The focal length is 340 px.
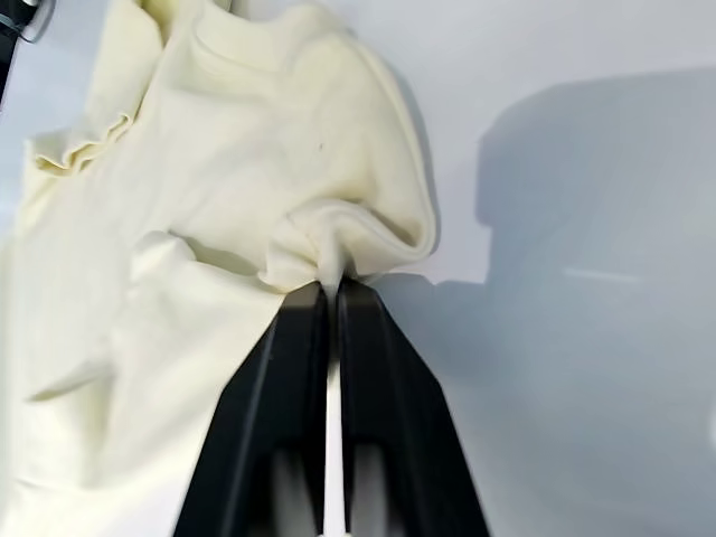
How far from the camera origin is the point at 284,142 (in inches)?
4.96

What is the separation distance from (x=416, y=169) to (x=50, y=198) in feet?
1.110

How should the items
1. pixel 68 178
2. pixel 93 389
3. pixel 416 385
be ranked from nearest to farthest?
pixel 416 385
pixel 93 389
pixel 68 178

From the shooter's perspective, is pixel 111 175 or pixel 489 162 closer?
pixel 489 162

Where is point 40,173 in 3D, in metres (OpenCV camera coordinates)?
(-0.266, -0.092, 0.283)

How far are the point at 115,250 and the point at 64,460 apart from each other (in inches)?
4.55

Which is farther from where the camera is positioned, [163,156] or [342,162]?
[163,156]

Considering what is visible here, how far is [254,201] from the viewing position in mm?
124

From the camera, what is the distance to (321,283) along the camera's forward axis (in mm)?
78

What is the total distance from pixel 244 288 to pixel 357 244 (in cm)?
4.6

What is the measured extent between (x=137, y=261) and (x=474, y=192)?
16.8 cm

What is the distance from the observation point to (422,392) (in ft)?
0.202

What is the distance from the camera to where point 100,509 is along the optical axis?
15.8 centimetres

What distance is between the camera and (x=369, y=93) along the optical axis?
9.9 cm

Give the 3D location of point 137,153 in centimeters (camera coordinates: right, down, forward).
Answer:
(-14.1, -8.3, 21.9)

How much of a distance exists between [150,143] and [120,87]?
0.237 ft

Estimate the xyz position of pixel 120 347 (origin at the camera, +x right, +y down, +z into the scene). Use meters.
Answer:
(-0.115, 0.031, 0.166)

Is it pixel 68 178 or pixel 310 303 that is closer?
pixel 310 303

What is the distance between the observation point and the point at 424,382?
63 mm

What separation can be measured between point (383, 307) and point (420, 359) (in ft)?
0.046

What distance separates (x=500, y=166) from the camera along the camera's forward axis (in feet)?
0.276

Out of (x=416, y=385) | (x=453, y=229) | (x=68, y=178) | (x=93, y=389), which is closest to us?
(x=416, y=385)

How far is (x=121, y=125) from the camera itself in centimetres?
23.9
